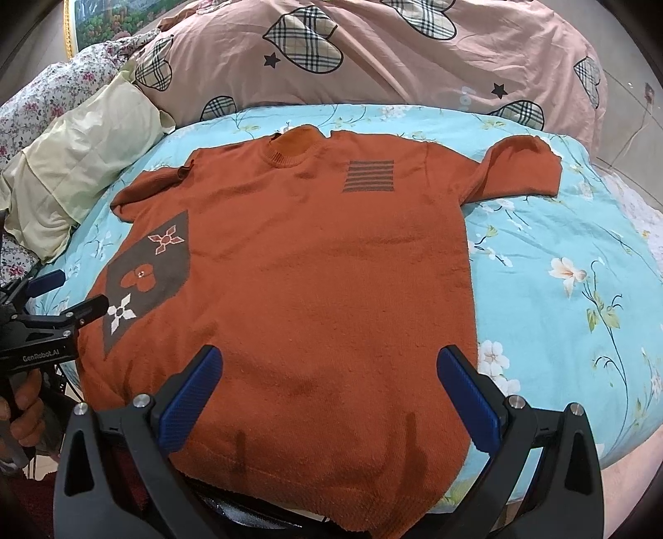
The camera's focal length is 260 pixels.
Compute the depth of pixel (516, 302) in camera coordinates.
189 millimetres.

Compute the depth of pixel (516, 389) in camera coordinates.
142 millimetres.

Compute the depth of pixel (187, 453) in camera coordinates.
139 millimetres.

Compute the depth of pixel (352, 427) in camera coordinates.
146 millimetres.

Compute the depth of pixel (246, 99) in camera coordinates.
538 millimetres.

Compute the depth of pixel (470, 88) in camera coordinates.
416 millimetres.

